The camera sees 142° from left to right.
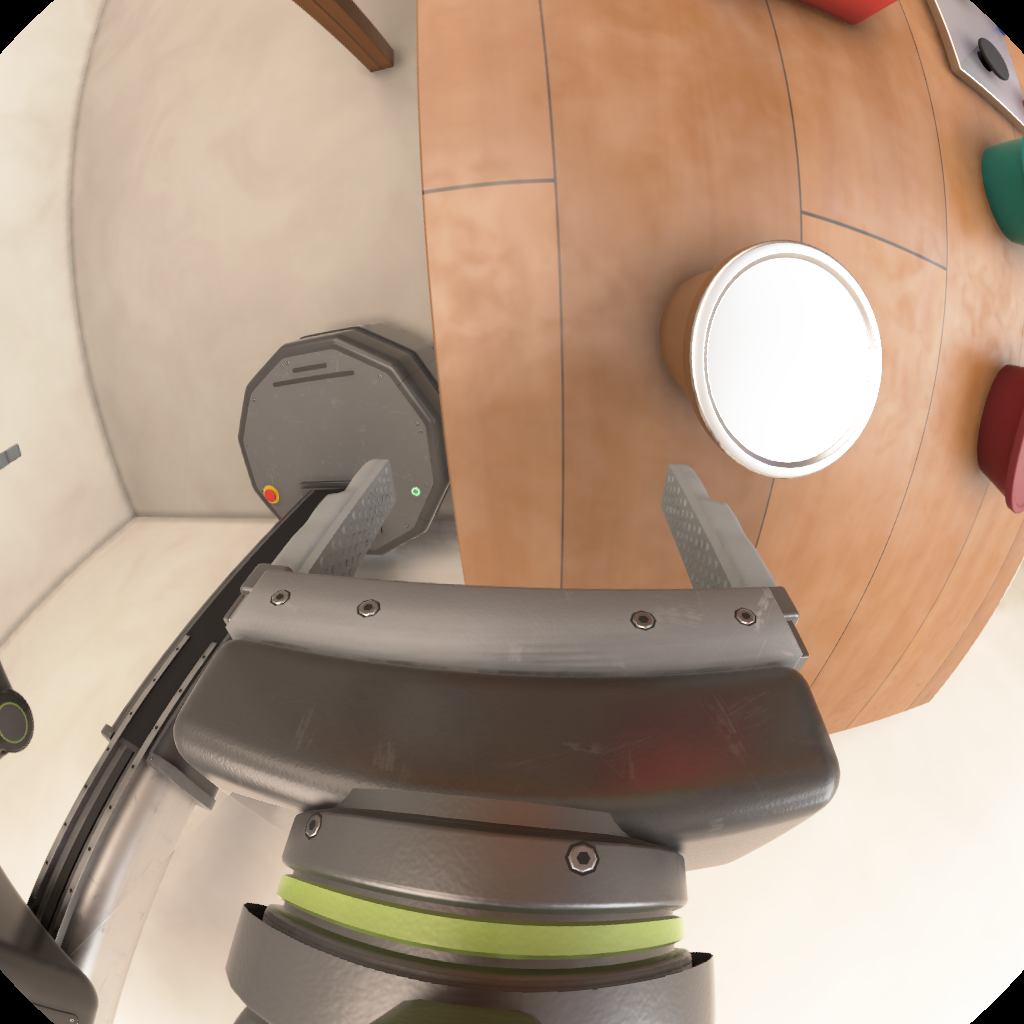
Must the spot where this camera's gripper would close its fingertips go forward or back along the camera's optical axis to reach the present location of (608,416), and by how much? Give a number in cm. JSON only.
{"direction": "forward", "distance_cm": 6.1}

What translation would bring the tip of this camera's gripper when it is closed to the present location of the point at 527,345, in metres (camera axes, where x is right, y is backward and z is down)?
(0.002, -0.045, -0.077)

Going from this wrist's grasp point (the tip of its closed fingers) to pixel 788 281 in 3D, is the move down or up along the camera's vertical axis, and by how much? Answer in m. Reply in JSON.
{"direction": "up", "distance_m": 0.071}

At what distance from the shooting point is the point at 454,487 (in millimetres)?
256

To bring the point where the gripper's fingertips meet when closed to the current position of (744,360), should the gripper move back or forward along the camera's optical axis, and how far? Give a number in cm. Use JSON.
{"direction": "back", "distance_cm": 3.8}

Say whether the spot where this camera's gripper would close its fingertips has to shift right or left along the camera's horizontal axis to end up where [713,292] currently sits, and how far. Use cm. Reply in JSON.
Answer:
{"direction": "right", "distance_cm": 6.2}

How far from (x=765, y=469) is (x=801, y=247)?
0.088 meters

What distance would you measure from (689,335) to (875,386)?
90mm

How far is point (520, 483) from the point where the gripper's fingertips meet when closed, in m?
0.087

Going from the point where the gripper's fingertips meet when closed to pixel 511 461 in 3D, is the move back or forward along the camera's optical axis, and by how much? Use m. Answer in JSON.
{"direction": "forward", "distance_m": 0.080}

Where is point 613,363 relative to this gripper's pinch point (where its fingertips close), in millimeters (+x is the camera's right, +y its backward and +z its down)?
(49, -46, -68)

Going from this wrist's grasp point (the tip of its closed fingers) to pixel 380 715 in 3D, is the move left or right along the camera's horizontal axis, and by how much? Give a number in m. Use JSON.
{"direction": "left", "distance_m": 0.025}

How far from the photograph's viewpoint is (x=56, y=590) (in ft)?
2.770

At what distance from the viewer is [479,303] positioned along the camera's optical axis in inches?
7.83

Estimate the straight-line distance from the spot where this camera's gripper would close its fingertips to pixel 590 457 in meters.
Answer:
0.087

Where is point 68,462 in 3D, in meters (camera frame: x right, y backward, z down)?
(-1.728, -0.935, -0.193)

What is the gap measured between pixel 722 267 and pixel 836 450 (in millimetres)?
89

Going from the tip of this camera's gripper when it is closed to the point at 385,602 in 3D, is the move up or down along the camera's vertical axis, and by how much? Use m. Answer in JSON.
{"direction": "down", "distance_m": 0.029}

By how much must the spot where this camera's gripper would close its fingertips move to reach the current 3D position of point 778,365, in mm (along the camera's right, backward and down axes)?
(93, 39, -42)

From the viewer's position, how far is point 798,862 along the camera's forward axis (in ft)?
1.038
